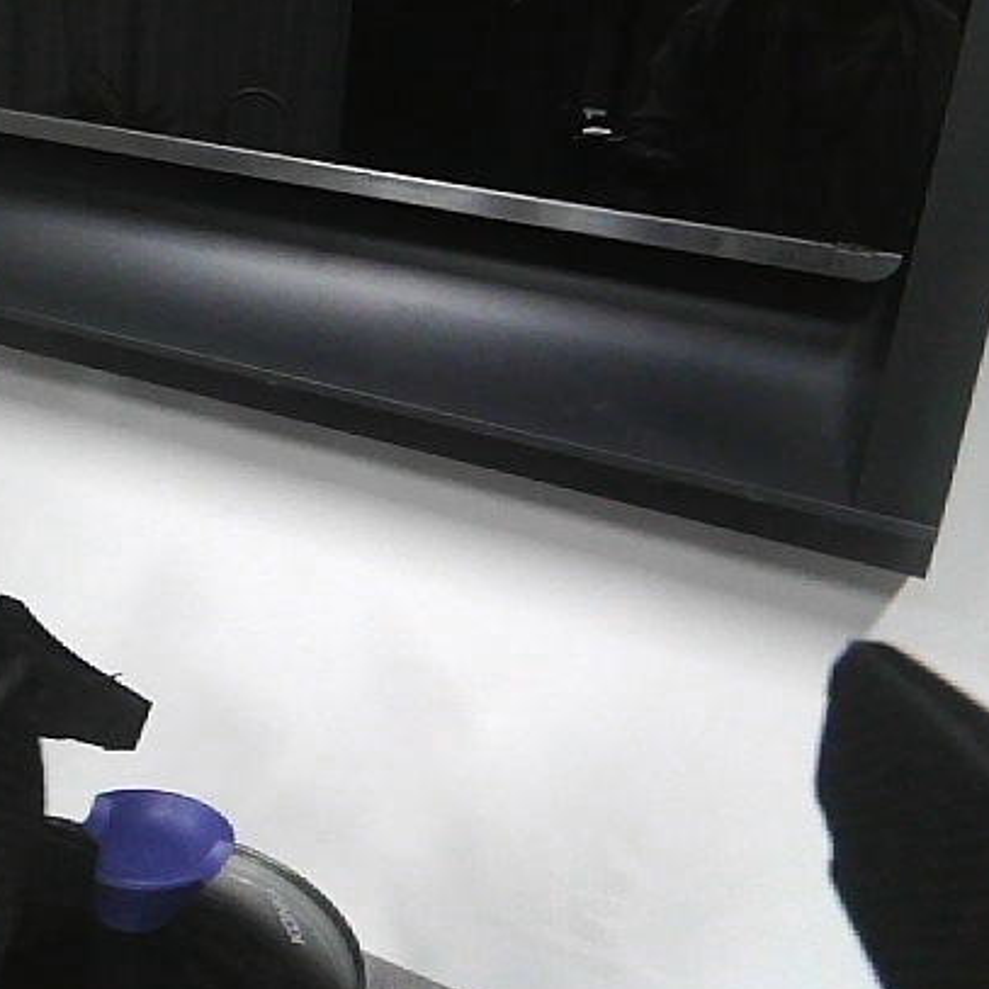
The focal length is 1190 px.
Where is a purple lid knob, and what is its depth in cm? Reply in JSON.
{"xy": [166, 841], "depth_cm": 42.7}
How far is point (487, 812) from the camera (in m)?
0.665
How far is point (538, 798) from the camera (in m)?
0.654
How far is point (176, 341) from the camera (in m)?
0.648
